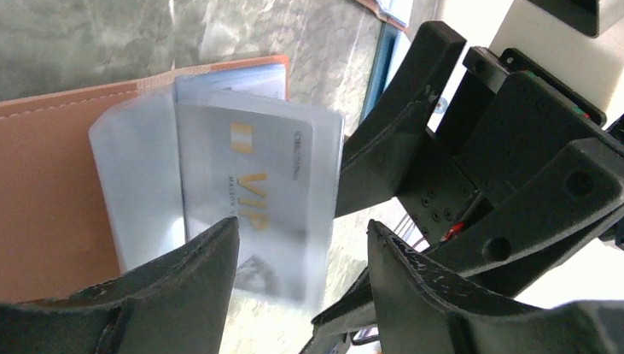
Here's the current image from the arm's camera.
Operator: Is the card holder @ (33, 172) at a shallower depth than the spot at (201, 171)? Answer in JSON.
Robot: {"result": true}
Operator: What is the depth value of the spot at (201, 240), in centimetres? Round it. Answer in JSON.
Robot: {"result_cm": 11}
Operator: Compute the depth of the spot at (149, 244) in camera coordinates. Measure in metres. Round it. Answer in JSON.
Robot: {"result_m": 0.15}
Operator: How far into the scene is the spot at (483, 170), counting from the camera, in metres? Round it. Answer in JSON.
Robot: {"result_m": 0.16}
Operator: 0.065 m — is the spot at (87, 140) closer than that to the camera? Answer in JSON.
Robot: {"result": false}
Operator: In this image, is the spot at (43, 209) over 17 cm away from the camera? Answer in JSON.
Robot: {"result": false}
